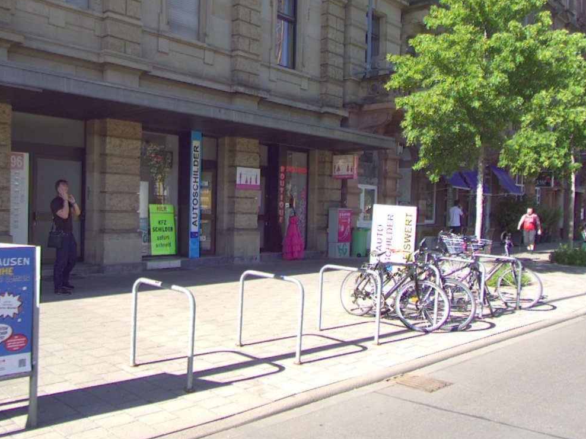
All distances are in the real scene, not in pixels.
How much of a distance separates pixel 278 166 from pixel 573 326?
8.69 m

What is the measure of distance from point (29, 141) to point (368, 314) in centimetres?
690

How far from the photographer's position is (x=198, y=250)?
13.8 metres

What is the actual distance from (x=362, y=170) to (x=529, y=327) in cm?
1063

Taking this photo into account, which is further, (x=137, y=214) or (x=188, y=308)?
(x=137, y=214)

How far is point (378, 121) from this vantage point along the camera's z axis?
1893 cm

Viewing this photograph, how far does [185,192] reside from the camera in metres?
13.7

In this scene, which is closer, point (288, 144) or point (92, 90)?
point (92, 90)

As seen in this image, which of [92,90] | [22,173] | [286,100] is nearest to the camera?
[92,90]

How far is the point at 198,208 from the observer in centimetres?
1384

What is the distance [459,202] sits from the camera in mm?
22647

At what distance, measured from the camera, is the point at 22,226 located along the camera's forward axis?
10.5 meters

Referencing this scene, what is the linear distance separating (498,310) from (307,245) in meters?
8.44

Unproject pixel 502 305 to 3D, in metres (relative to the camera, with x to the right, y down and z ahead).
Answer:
(3.45, 1.40, 10.84)

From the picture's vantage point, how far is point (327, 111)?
17.8 metres

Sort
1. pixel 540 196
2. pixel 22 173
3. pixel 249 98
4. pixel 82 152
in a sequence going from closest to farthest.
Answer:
pixel 22 173
pixel 82 152
pixel 249 98
pixel 540 196

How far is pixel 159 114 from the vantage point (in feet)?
37.2

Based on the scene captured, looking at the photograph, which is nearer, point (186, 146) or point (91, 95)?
point (91, 95)

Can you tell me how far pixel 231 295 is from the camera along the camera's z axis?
31.8ft

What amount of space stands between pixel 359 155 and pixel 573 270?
21.1 ft

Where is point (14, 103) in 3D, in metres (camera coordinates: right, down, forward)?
(-5.03, -2.03, 10.01)

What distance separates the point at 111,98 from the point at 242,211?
5761 mm

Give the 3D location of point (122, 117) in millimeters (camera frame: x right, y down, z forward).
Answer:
(-3484, -2034, 11700)
